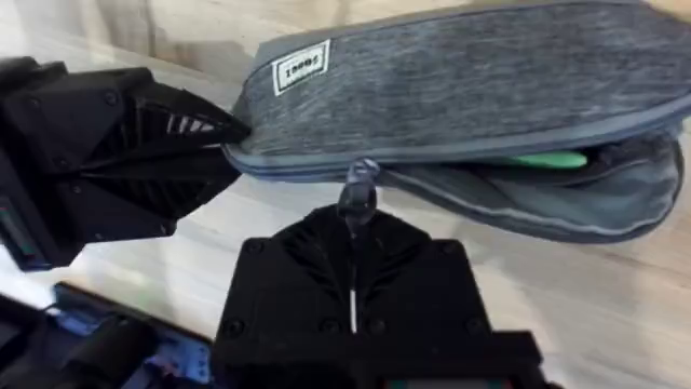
[request] Calculate the distance from the spot at (268, 308) to the spot at (641, 162). I need it in centimetres. Reply in plain English.
[reply] Roughly 18.1 cm in a straight line.
[request] Calculate the distance from the spot at (442, 103) to the spot at (531, 204). I need it in centimetres. Reply in plain English.
[reply] Roughly 6.2 cm in a straight line.
[request] Calculate the distance from the spot at (271, 175) to the spot at (367, 289). I need it in centimetres. Reply in plain English.
[reply] Roughly 8.6 cm in a straight line.
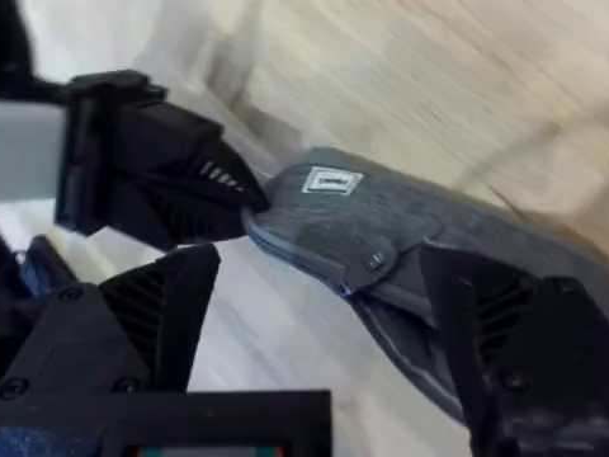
[request] Calculate the distance from the spot at (286, 363) to the spot at (174, 67). I need it in centimetres. Reply in plain English.
[reply] Roughly 27.6 cm in a straight line.
[request] Calculate the distance from the spot at (179, 34) to the spot at (454, 193). I need it in centimetres. Reply in plain English.
[reply] Roughly 27.1 cm in a straight line.
[request] Calculate the distance from the spot at (602, 348) to the spot at (28, 154). I need it in centimetres. Reply in plain English.
[reply] Roughly 29.1 cm in a straight line.
